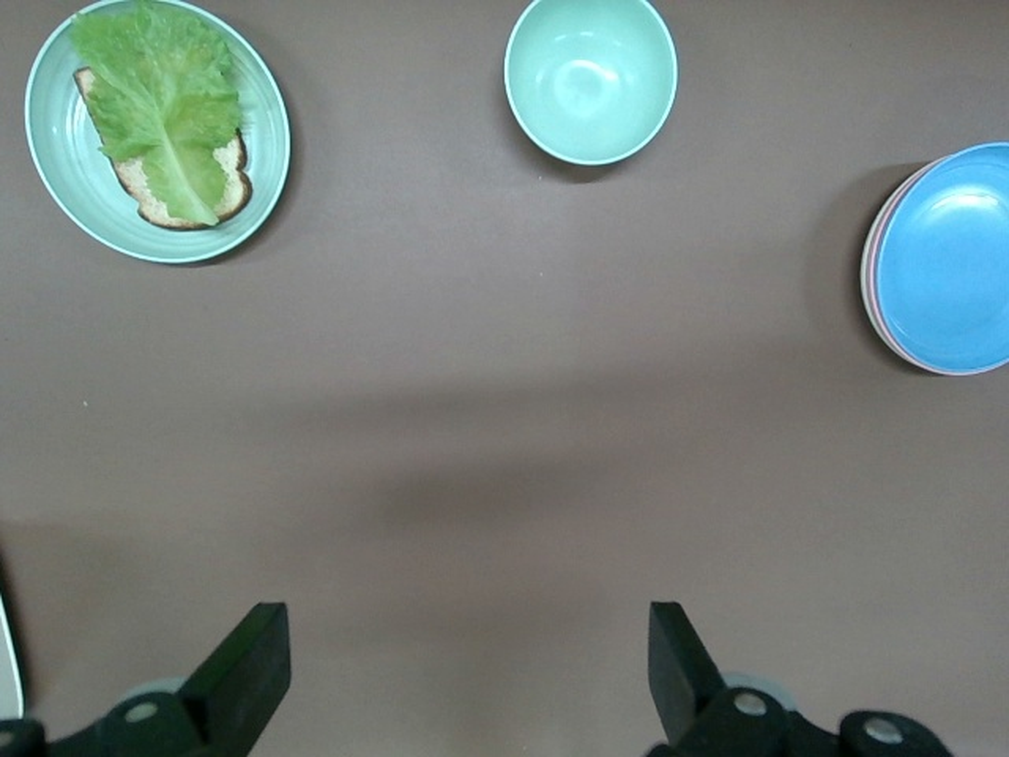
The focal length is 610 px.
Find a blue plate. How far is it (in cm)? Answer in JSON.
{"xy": [946, 261], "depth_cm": 56.0}
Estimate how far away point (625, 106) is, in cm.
50.7
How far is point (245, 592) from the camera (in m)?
0.58
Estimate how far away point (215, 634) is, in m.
0.58
